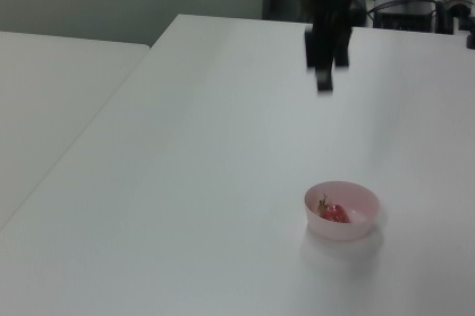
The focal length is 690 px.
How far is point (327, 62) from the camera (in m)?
0.943
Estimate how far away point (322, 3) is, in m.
0.934
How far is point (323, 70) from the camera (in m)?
0.961
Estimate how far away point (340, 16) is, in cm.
97.7
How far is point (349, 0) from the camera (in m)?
0.937
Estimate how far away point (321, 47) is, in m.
0.931
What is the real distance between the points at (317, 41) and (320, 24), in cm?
3.0
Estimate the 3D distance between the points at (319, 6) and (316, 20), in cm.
2.1
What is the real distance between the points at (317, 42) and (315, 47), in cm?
0.7
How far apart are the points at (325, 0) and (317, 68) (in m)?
0.090
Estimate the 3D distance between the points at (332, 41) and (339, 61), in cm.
10.1
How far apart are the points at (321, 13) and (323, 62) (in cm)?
6.8
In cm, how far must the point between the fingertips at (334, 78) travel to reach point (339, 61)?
4.4
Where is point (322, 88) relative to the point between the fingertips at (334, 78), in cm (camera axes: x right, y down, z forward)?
-3.0, 2.2, -4.4
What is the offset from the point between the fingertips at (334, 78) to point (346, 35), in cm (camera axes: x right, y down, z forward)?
1.4, -6.2, -0.9
